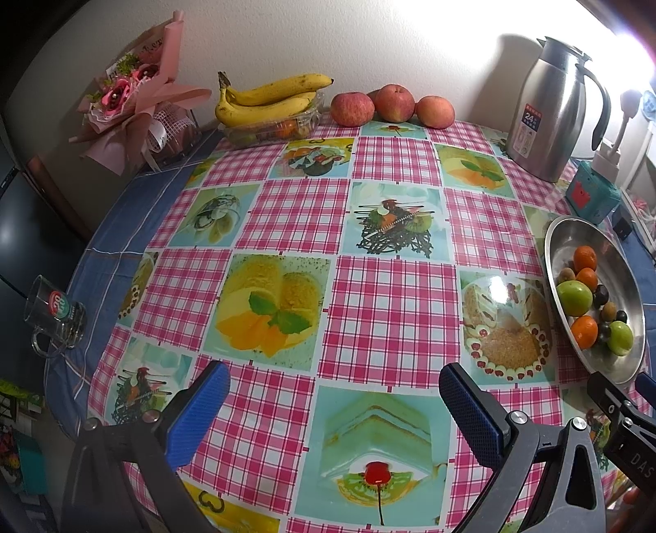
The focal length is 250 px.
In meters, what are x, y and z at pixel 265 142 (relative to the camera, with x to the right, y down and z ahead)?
(-0.122, -0.267, 0.391)

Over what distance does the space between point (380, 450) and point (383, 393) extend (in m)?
0.05

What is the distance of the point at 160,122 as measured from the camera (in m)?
0.31

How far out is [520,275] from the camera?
224mm

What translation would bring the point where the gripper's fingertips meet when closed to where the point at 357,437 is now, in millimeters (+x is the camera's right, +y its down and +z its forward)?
(20, 83, 43)

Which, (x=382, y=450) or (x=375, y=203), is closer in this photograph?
(x=382, y=450)

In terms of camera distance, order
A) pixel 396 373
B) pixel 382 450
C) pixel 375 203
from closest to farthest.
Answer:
pixel 382 450 → pixel 396 373 → pixel 375 203

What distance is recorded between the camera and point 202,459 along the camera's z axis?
0.17 meters

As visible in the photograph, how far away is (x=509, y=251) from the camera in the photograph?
240 millimetres

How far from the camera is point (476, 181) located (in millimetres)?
294

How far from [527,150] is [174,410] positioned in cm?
52.2

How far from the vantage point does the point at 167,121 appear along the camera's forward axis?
318 mm

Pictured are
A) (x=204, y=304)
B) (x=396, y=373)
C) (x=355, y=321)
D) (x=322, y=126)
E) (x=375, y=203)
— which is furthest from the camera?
(x=322, y=126)

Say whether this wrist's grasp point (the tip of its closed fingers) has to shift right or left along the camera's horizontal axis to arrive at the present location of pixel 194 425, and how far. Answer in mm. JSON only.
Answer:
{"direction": "left", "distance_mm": 49}

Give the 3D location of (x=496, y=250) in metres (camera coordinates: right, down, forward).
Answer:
(0.188, -0.044, 0.242)

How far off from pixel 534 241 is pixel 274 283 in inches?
12.68

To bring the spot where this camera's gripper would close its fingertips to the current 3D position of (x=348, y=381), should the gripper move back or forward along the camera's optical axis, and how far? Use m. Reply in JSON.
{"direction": "forward", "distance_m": 0.069}

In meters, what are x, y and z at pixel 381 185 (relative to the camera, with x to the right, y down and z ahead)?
(0.063, -0.133, 0.304)

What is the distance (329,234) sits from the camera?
0.28 meters

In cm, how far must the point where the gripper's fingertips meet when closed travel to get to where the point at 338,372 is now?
8.2

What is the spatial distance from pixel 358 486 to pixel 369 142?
0.44 metres

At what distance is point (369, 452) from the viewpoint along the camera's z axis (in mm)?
166

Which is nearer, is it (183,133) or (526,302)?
(526,302)

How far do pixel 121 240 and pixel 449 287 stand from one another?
51.7 cm

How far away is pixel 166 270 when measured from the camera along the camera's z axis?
0.921 feet

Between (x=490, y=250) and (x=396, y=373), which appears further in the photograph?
(x=490, y=250)

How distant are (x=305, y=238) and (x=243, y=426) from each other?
0.665ft
